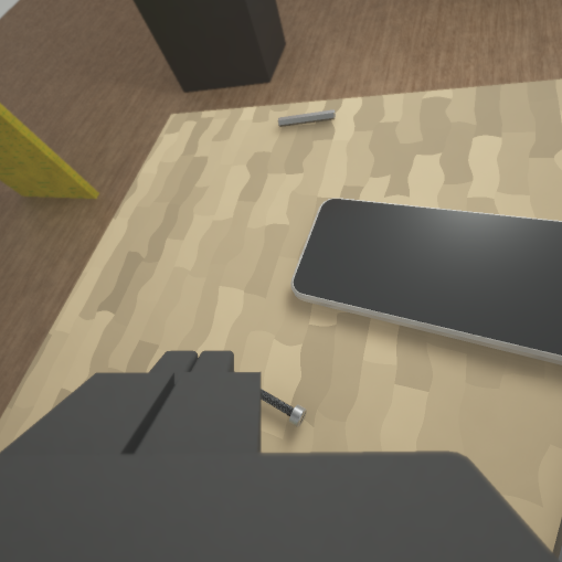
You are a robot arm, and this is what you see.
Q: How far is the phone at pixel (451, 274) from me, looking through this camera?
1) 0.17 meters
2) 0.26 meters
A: 1
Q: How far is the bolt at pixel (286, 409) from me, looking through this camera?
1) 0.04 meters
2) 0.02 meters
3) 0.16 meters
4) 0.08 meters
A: 3
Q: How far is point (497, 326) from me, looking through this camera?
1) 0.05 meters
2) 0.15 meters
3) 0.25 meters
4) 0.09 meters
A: 2
